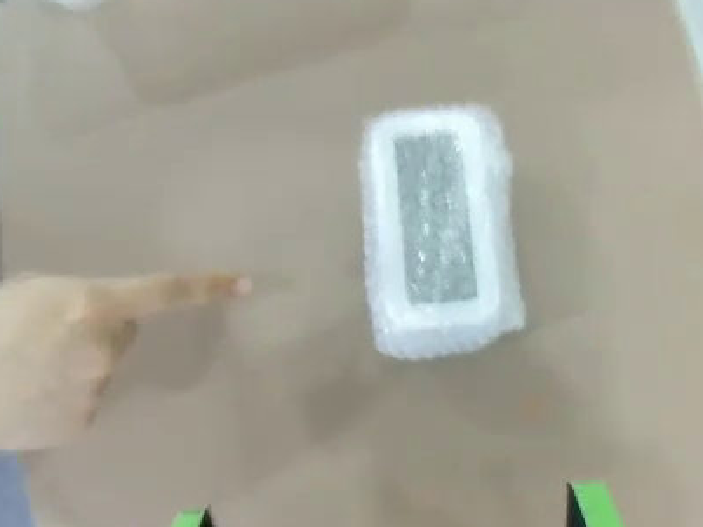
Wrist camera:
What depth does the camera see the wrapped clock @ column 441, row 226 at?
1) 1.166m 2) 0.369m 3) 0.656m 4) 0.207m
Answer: 2) 0.369m
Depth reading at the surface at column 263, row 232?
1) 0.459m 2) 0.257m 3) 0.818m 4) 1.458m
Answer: 1) 0.459m
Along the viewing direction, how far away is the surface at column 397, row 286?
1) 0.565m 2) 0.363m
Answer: 2) 0.363m
